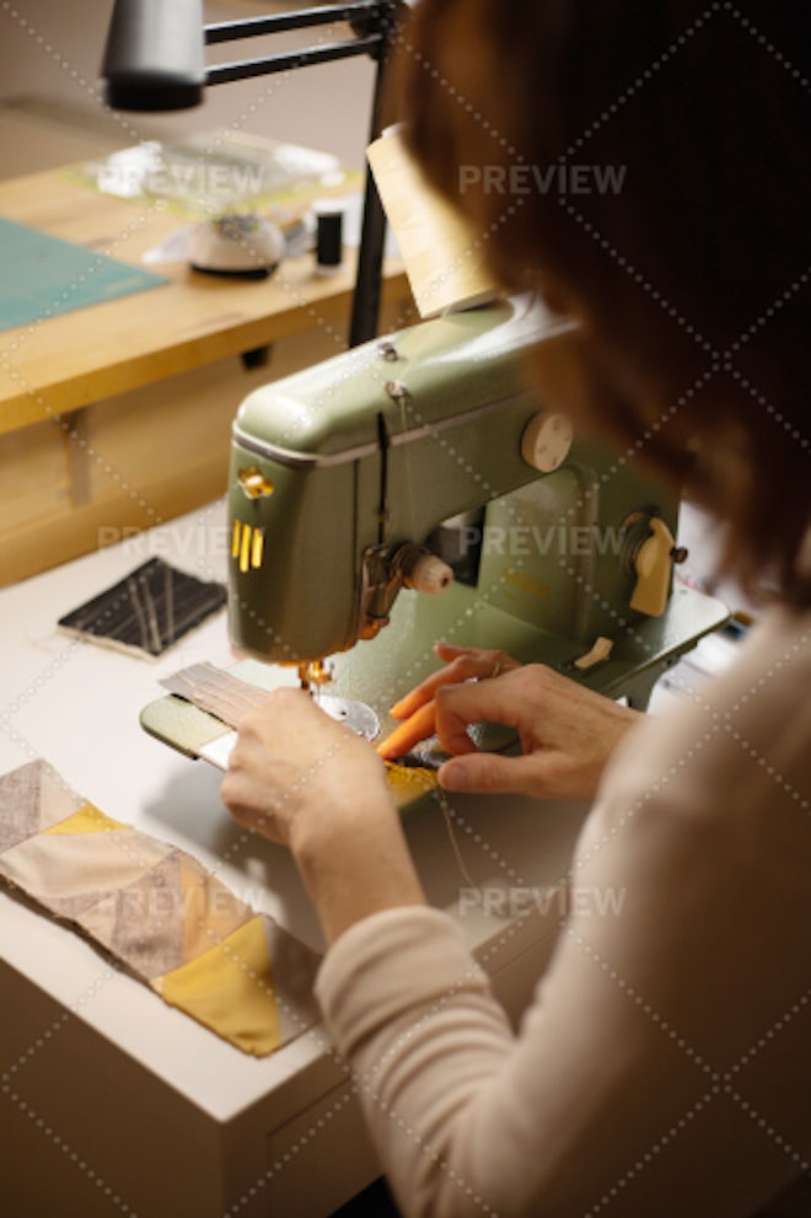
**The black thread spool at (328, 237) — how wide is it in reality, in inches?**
0.9

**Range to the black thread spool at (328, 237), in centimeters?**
171.8

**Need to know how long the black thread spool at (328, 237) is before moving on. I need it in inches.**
2.3

